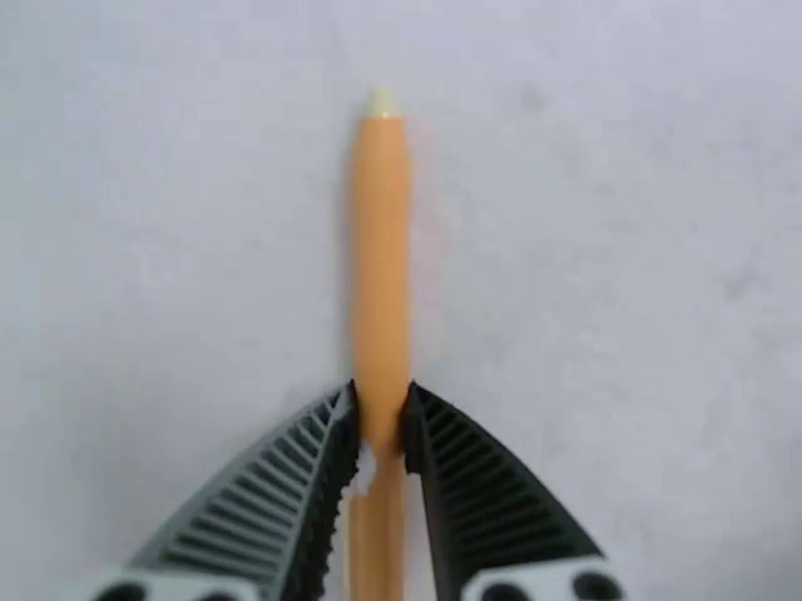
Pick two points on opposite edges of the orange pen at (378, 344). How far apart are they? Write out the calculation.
Real size ≈ 1.3 cm
Opposite edges: (353, 344), (409, 345)
Size in pixels = √((409 - 353)² + (345 - 344)²) = 56 px
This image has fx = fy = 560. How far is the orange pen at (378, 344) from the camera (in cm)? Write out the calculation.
Depth = focal length × real size / size in pixels = 560 × 1.3 / 56 = 13.0 cm
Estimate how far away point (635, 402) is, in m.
0.138
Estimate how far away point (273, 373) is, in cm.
14.4
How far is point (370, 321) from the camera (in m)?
0.131
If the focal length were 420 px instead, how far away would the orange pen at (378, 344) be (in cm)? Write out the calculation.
Depth = focal length × real size / size in pixels = 420 × 1.3 / 56 = 9.8 cm
